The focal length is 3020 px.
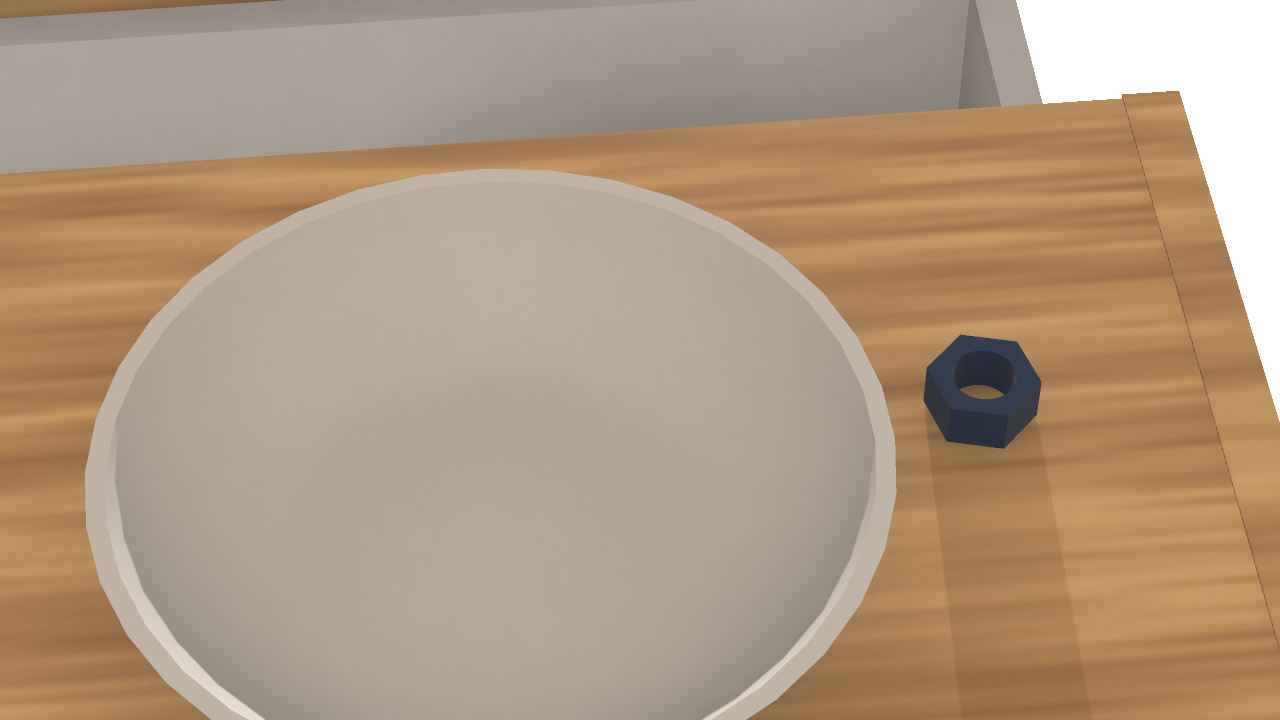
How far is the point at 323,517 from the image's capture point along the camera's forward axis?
472mm

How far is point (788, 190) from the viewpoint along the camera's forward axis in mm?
524

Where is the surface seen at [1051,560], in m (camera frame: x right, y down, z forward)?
(0.064, 0.031, 0.470)

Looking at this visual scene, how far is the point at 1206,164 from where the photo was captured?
1149mm

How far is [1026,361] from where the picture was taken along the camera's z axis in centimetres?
48.6

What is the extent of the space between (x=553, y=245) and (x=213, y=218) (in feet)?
0.22

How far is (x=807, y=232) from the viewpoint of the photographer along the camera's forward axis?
20.37 inches

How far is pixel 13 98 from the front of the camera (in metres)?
0.60

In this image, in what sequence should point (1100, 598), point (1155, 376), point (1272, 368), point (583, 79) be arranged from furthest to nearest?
point (1272, 368) > point (583, 79) > point (1155, 376) > point (1100, 598)

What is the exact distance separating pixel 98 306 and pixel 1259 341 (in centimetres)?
66.2

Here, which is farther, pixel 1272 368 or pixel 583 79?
pixel 1272 368

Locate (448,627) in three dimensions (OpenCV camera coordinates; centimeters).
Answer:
(-2.9, 4.1, 45.7)

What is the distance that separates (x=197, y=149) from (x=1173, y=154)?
0.661 feet

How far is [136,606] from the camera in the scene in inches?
17.08

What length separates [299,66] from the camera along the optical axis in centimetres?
59.8

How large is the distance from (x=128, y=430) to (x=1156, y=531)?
16.1cm

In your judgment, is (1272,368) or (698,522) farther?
(1272,368)
